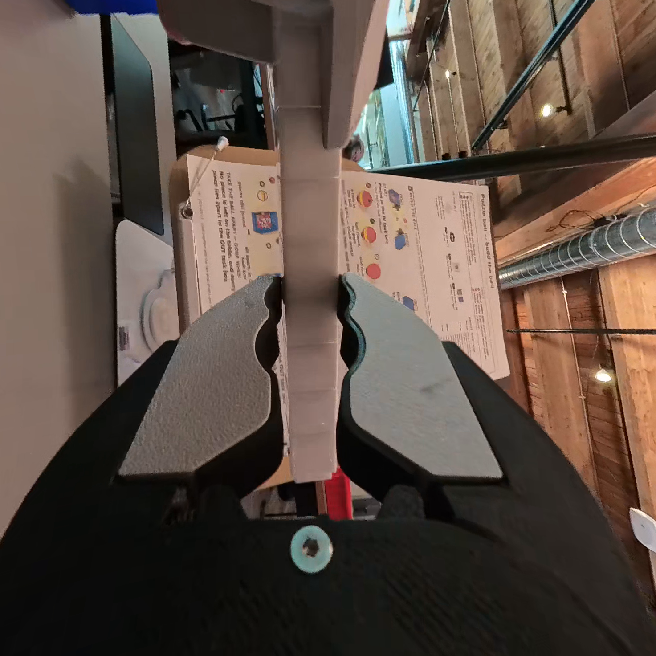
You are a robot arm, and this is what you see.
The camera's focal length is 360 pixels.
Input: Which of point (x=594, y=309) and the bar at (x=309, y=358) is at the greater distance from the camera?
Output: point (x=594, y=309)
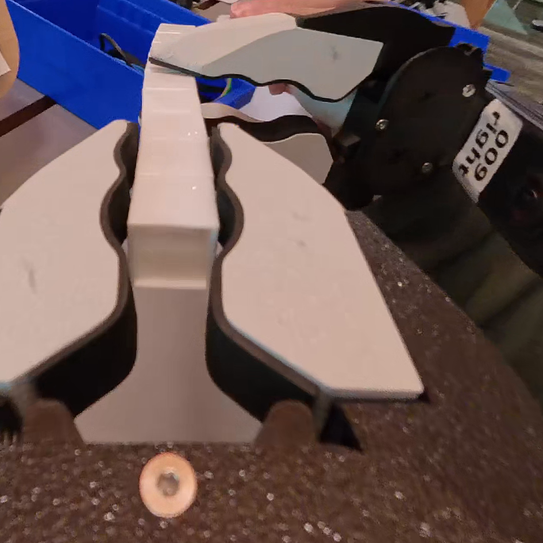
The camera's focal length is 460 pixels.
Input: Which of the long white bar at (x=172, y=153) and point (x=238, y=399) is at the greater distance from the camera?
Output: the long white bar at (x=172, y=153)
